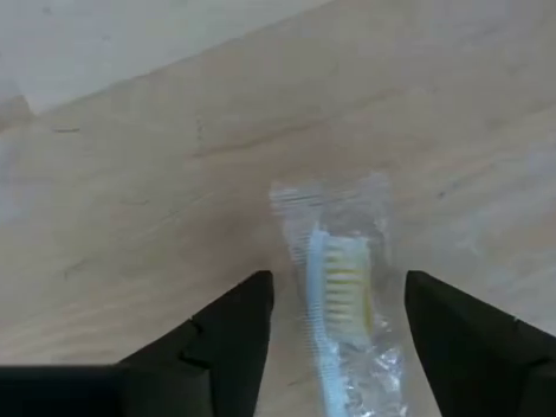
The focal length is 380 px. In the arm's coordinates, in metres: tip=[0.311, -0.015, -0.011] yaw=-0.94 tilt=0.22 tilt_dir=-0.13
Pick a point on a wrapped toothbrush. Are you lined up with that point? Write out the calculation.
Wrapped toothbrush: pixel (342, 310)
Where the gripper would land: (335, 283)
Gap right in the picture ≈ 0.001 m
Gap up in the picture ≈ -0.007 m
Picture right, in the arm's axes = (cos(yaw), sin(yaw)) = (cos(-0.94), sin(-0.94)) = (0.590, -0.808)
Picture up, in the arm's axes = (-sin(yaw), cos(yaw)) = (0.808, 0.590)
Move = gap right × picture right + gap up × picture up = 0.001 × (0.590, -0.808) + (-0.007) × (0.808, 0.590) = (-0.005, -0.005) m
Goal = tip + move = (0.311, -0.015) + (-0.005, -0.005) = (0.306, -0.020) m
Length of the move = √((-0.005)² + (-0.005)²) = 0.007 m
Lined up (within 0.02 m)? 0.007 < 0.02, so yes
